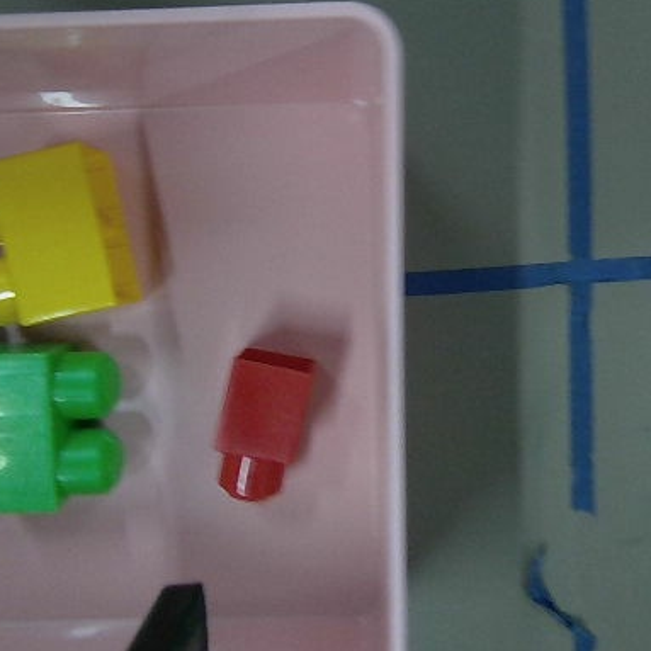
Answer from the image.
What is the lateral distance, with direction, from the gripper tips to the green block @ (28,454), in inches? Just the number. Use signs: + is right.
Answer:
-5.9
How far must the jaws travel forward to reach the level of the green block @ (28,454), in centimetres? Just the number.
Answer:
14.3
